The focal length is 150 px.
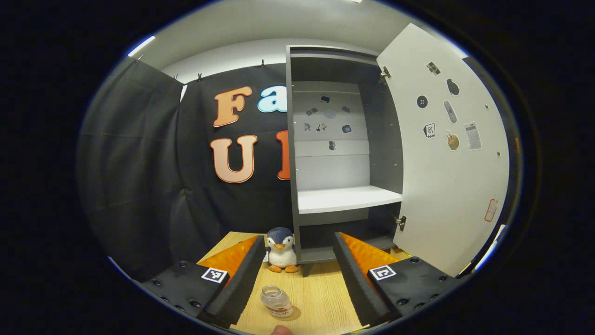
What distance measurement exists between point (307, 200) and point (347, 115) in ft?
1.707

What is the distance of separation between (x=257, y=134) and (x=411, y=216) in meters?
0.897

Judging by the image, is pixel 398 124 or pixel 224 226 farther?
pixel 224 226

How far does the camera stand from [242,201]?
0.876 metres

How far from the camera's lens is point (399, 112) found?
0.397m

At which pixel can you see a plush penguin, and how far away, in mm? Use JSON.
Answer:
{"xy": [280, 243], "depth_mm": 471}

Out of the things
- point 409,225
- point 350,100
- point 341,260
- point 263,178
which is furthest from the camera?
point 263,178

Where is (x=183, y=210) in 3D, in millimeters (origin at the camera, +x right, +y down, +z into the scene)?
(-791, 313, 756)

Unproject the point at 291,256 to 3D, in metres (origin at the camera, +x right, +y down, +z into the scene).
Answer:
(-0.034, 0.387, 0.500)

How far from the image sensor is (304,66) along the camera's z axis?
0.474 m

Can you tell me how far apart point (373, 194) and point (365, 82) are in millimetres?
609

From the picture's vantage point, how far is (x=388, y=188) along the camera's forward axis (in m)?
0.521

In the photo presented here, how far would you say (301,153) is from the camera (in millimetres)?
688

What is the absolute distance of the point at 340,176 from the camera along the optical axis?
0.693m

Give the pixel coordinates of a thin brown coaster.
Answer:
(292, 315)

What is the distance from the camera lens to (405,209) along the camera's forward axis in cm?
38.5

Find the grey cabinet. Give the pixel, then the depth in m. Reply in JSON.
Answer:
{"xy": [341, 154], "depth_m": 0.688}

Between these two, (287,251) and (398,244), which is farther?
(287,251)

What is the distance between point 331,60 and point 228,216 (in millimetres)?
1118

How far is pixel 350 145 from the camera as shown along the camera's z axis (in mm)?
687
